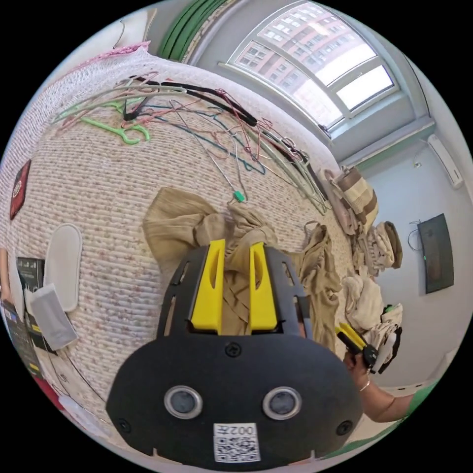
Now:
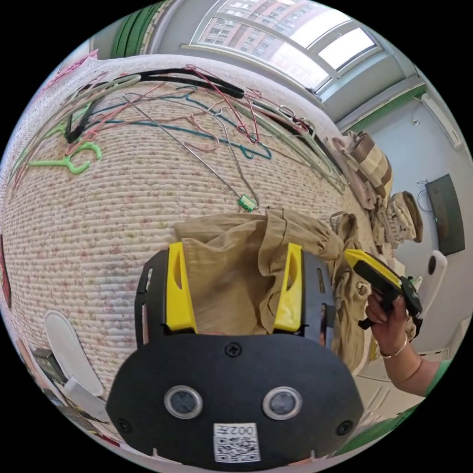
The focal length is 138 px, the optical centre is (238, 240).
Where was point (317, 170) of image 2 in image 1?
[302, 191]
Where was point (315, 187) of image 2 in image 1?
[297, 203]
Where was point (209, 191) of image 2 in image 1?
[215, 183]
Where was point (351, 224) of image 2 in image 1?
[323, 234]
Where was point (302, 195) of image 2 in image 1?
[284, 205]
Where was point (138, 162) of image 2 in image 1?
[174, 152]
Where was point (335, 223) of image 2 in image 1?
[309, 232]
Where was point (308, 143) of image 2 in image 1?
[299, 169]
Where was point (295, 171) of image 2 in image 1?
[283, 187]
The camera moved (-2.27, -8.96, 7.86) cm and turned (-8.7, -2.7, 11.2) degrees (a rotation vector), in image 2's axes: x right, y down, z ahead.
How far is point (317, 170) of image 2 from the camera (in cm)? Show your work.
In image 1: (302, 191)
Lens distortion: too large to triangulate
Depth by eye ≈ 35.6 cm
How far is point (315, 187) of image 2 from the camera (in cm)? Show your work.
In image 1: (297, 203)
Lens distortion: too large to triangulate
Depth by eye ≈ 33.5 cm
